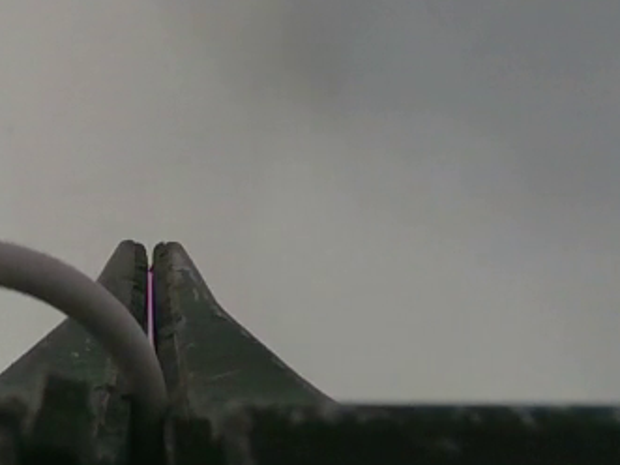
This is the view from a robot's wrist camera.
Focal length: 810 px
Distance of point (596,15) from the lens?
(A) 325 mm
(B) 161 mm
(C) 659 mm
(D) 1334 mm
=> (B) 161 mm
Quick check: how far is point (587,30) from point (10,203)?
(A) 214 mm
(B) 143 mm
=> (B) 143 mm
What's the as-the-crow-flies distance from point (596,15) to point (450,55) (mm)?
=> 27 mm
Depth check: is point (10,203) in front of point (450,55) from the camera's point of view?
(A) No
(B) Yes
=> (A) No
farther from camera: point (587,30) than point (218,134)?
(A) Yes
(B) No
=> (B) No
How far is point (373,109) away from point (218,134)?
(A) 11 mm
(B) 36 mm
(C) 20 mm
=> (B) 36 mm
